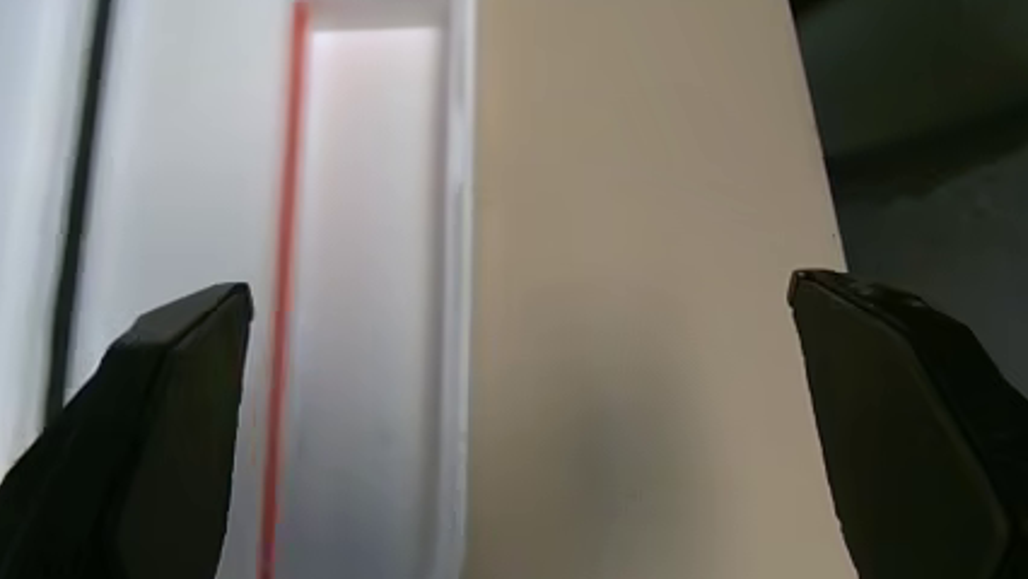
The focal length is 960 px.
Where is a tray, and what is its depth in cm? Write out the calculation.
Pixel: (365, 227)
Edge pixels: (89, 196), (472, 203)
Size in pixels = sqrt((472 - 89)^2 + (203 - 196)^2) = 383 px
Actual size: about 8.4 cm
Distance = focal length * actual size / size in pixels = 960 * 8.4 / 383 = 21.1 cm
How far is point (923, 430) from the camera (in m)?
0.092
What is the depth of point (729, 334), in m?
0.205
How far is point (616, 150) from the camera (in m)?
0.217
